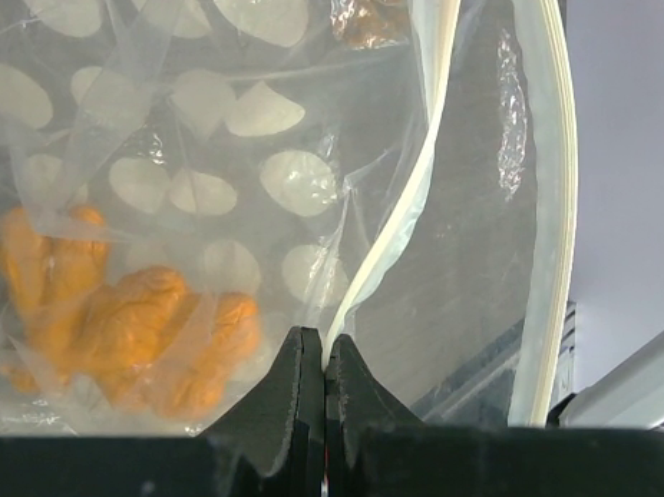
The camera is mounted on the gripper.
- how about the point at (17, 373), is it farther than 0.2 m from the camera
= Yes.
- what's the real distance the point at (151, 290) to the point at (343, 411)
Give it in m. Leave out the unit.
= 0.199
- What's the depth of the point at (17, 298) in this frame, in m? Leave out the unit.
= 0.273
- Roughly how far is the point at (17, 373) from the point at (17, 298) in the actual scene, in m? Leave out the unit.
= 0.039
